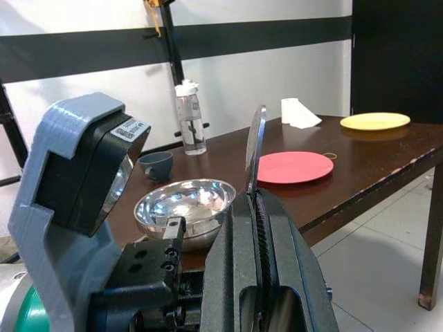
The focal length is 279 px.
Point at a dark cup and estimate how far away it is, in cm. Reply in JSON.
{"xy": [156, 166], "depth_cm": 69.0}
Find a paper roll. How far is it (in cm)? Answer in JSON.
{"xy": [296, 112], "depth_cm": 102.9}
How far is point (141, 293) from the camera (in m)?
0.131
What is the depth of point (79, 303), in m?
0.116
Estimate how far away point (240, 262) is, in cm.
7.1
